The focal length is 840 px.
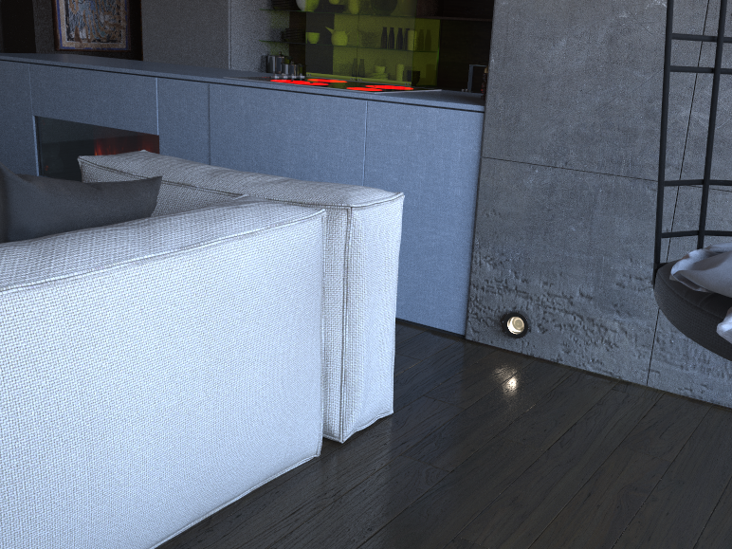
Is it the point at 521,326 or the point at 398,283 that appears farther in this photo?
the point at 398,283

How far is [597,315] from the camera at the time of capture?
2.76 m

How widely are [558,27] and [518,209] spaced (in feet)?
1.95

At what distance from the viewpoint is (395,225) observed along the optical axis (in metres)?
2.24

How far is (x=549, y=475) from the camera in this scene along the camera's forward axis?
6.98ft

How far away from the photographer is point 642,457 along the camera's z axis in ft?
7.36

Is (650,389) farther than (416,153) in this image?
No

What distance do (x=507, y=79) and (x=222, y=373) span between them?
1541 mm

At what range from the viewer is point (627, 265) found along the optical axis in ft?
8.76

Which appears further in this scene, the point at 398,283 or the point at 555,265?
the point at 398,283

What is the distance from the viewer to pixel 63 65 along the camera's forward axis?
4.04 m

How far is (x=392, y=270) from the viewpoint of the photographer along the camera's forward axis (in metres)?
2.26

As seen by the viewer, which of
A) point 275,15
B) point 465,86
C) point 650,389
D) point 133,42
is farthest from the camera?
point 133,42

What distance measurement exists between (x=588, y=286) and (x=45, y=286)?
1.84 metres

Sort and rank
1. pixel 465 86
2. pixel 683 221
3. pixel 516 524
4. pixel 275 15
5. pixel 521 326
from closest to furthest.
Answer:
pixel 516 524, pixel 683 221, pixel 521 326, pixel 465 86, pixel 275 15

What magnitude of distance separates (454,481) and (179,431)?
29.7 inches

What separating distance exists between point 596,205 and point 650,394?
2.08 ft

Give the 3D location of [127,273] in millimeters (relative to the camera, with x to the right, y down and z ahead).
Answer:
(-436, -1, 1559)

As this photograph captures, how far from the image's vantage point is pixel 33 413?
4.58ft

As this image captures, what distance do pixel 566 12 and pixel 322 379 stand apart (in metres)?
1.39

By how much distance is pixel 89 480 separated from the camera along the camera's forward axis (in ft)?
4.92

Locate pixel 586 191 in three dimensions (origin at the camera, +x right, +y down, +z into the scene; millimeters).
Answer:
(712, -269, 2700)

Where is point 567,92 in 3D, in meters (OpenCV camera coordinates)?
(0.64, -0.58, 2.67)
